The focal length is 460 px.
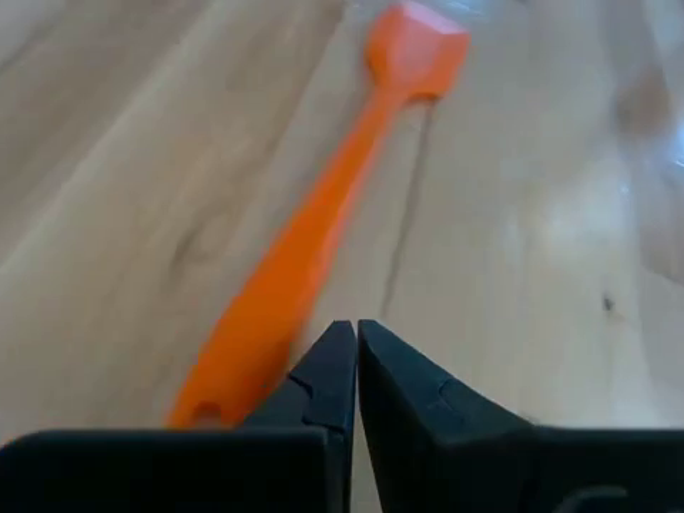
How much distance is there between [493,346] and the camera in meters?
0.14

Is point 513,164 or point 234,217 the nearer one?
point 234,217

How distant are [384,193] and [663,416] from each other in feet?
0.36

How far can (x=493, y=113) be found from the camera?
192 millimetres

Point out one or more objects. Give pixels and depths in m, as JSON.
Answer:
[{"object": "orange spatula", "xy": [312, 230], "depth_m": 0.129}]

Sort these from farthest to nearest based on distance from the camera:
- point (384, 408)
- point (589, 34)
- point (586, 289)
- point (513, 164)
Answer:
1. point (589, 34)
2. point (513, 164)
3. point (586, 289)
4. point (384, 408)

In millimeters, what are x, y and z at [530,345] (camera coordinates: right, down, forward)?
(56, 26, 139)

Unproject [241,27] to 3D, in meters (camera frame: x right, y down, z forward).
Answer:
(-0.037, -0.084, 0.167)

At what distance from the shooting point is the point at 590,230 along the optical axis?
0.575ft

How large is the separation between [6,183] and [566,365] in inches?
6.30

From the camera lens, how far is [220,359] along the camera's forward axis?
103mm

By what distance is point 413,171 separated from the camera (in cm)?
15.8

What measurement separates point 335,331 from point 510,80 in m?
0.17

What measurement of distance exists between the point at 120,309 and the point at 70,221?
1.03 inches

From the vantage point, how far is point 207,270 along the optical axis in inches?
4.52

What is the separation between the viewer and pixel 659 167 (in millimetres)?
219

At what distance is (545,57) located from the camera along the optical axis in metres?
0.23

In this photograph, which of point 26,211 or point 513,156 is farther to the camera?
point 513,156
